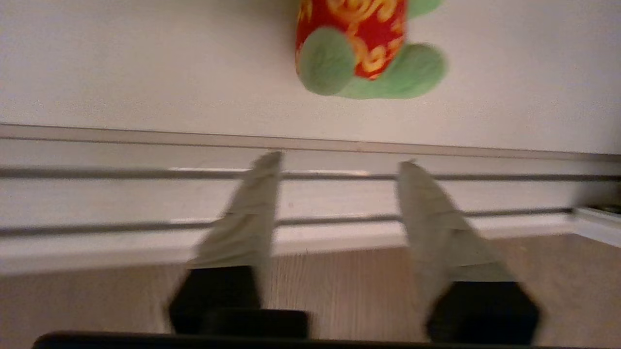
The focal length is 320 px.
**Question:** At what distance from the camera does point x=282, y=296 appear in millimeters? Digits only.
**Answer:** 352

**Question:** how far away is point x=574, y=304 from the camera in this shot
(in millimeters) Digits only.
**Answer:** 539

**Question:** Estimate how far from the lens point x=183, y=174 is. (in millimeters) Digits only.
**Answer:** 234

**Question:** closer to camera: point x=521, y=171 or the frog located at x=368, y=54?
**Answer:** frog located at x=368, y=54

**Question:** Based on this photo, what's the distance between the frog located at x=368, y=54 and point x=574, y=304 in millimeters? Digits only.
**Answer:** 616

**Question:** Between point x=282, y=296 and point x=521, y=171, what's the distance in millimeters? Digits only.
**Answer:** 303

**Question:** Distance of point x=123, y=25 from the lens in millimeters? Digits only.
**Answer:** 201

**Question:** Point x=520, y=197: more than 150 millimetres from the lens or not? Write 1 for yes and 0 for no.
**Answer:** 1

